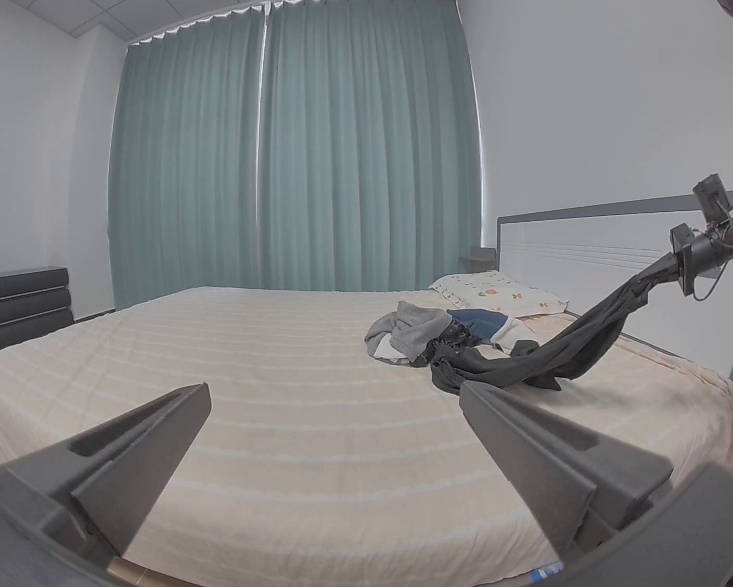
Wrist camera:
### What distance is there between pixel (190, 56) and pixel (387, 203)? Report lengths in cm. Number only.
226

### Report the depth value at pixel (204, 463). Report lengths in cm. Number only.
33

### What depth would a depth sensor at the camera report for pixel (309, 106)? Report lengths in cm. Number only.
170

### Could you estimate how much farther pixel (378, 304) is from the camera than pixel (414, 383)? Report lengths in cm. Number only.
73

